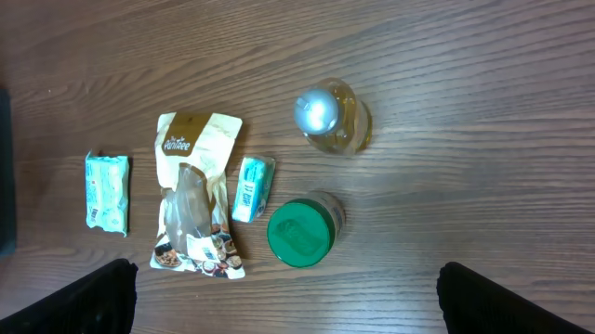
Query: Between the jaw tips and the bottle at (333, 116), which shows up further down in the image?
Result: The jaw tips are further down in the image.
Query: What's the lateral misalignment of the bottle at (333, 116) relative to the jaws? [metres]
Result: Around 0.025 m to the right.
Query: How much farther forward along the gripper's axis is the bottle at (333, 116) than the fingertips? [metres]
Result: About 0.123 m.
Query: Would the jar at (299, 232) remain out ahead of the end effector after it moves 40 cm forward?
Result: nope
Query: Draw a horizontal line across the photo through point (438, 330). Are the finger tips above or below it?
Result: The finger tips appear above point (438, 330) in the photo.
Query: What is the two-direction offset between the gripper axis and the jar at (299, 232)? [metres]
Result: Go 0.004 m to the right and 0.110 m down.
